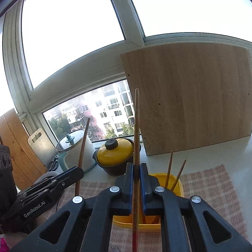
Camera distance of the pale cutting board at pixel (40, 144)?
About 0.603 metres.
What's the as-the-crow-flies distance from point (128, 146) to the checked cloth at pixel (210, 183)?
About 0.320 metres.
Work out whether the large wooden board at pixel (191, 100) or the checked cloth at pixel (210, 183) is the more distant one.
The large wooden board.
